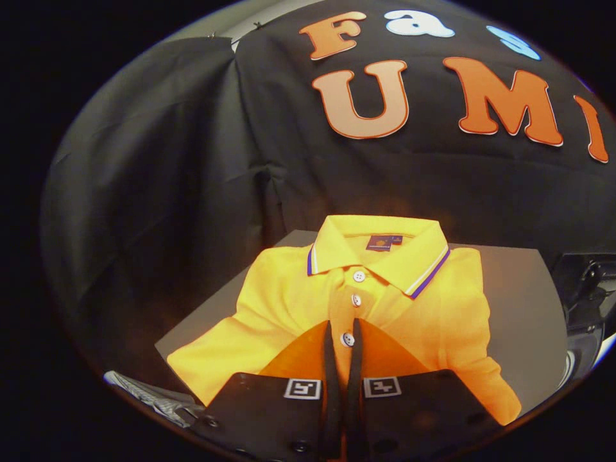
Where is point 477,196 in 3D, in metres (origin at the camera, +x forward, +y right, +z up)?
(0.496, 0.525, 0.137)

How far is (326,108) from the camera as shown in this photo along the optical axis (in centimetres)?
63.2

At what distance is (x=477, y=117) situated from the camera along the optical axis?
1.182 ft

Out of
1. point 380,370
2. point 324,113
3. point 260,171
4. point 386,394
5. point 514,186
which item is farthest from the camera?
point 260,171

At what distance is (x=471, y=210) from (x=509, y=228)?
0.566 ft

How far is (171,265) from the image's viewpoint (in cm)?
57.6

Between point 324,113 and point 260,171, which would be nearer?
point 324,113

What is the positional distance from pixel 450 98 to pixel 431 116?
0.328ft

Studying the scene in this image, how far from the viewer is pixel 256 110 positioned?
2.310 feet

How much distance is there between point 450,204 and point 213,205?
2.644 ft

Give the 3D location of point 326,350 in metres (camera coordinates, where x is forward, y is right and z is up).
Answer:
(0.096, 0.007, -0.074)

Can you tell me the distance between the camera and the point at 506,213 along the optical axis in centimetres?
45.1

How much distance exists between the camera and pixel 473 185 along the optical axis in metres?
0.487

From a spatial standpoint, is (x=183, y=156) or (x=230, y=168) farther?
(x=230, y=168)

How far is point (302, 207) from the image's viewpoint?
892 millimetres

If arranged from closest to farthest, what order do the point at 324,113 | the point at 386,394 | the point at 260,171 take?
the point at 386,394 < the point at 324,113 < the point at 260,171

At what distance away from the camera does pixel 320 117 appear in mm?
668

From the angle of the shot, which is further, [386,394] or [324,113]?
[324,113]

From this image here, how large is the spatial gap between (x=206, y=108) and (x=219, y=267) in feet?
2.228

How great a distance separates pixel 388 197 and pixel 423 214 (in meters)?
0.147

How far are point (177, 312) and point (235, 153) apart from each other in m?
0.688

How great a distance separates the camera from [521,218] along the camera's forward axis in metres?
0.417

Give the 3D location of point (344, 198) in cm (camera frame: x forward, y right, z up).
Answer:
(82.4, 14.5, 15.0)
